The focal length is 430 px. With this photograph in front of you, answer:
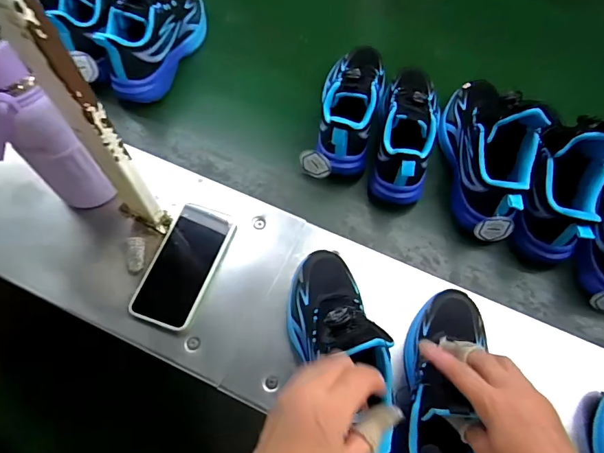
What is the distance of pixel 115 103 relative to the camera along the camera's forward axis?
0.700m

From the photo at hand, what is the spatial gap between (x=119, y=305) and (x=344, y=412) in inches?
13.92

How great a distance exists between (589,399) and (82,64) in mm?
822

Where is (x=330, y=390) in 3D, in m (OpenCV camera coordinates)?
(0.020, 0.116, 0.299)

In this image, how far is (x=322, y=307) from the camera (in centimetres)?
46.3

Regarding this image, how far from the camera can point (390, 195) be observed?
1.938ft

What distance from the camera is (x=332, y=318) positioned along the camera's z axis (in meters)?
0.387

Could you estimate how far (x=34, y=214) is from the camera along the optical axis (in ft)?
1.964

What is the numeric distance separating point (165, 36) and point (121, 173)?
0.311 m

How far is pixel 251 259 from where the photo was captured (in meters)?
0.566

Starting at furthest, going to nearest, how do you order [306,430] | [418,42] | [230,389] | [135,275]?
[418,42] > [135,275] > [230,389] > [306,430]

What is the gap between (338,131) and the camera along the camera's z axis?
55.1cm

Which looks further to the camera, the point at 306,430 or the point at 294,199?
the point at 294,199

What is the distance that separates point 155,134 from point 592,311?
2.311 feet

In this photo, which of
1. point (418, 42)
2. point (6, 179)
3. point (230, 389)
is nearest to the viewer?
point (230, 389)

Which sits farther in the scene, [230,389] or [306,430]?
[230,389]

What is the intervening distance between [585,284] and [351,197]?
0.330 m

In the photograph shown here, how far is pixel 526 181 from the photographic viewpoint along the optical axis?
530 mm

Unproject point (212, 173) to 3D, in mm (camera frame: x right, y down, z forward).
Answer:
(-131, -78, 644)

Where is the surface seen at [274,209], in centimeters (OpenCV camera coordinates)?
(-3.7, -2.3, 59.1)

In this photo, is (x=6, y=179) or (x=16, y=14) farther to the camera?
(x=6, y=179)

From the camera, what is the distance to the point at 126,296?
0.536 m

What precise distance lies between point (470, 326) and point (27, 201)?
23.56 inches
